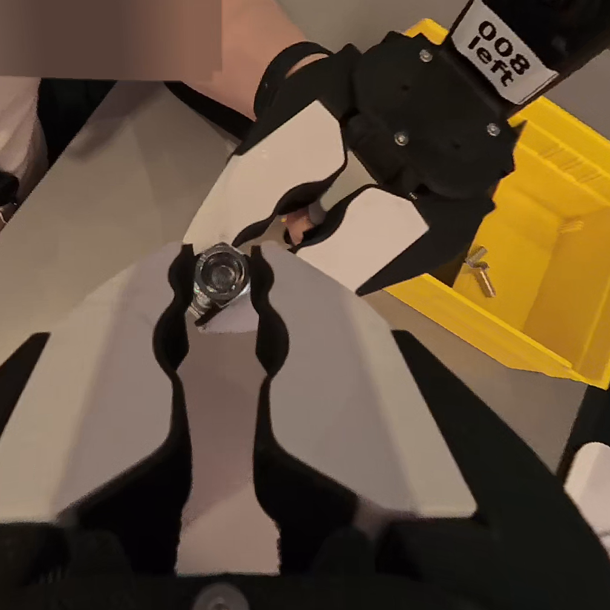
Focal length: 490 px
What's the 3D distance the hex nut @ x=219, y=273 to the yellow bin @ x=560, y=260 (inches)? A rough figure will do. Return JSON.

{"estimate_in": 20}

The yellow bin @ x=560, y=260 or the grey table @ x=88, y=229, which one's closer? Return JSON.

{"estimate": "grey table"}

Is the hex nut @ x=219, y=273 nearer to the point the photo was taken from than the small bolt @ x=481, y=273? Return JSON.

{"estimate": true}

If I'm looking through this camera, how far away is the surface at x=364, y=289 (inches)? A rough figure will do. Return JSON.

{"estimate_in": 7}

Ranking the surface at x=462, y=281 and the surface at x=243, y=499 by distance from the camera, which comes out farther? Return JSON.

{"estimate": "surface at x=462, y=281"}

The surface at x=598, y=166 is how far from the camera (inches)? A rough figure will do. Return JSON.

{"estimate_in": 20}

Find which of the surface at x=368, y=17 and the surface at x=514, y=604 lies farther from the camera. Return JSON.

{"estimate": "surface at x=368, y=17"}

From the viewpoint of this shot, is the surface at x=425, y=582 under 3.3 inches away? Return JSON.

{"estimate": true}

